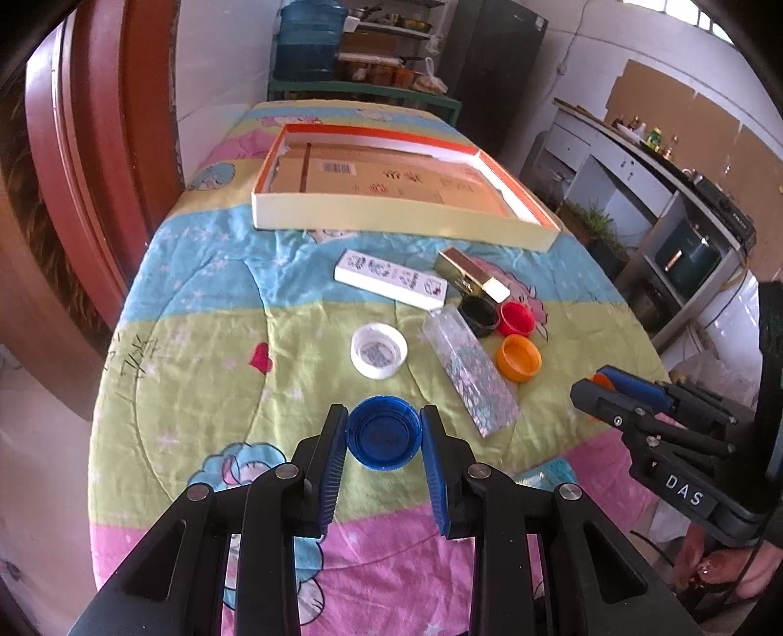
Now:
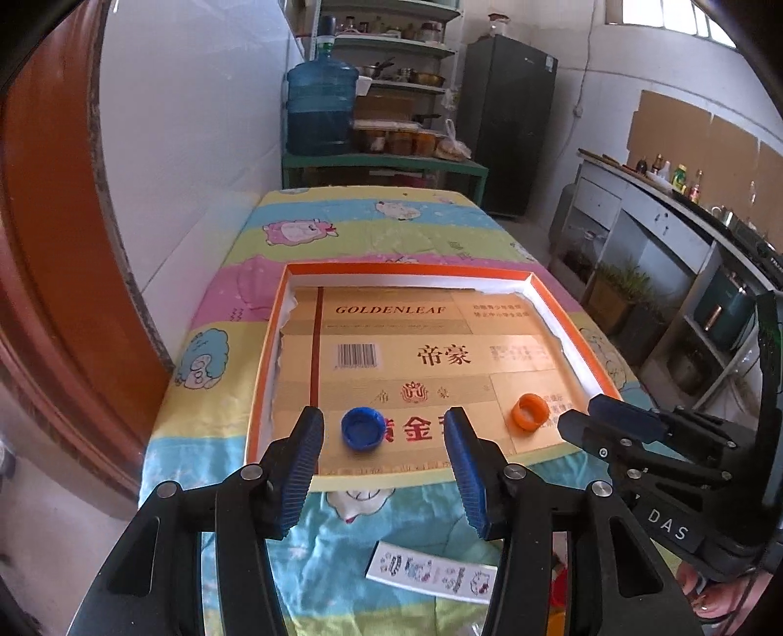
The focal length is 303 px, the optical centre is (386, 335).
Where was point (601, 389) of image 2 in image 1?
[533, 216]
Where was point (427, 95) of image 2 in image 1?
[413, 40]
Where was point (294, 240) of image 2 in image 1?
hidden
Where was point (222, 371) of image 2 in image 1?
[230, 180]
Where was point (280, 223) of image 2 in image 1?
[272, 117]
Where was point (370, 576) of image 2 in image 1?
[339, 268]
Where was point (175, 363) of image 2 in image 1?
[188, 183]
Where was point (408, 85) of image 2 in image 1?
[394, 29]
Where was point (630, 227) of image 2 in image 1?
[597, 172]
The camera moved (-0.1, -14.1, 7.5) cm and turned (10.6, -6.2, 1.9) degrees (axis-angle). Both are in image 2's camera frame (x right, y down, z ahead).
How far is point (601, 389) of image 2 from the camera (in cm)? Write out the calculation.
Same point in image 1: (533, 216)
Lens distortion: too large to triangulate
Depth by eye ~ 23.2 cm
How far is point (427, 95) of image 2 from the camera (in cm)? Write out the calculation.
Same point in image 1: (413, 40)
Lens distortion: too large to triangulate
Depth by eye ~ 178.8 cm
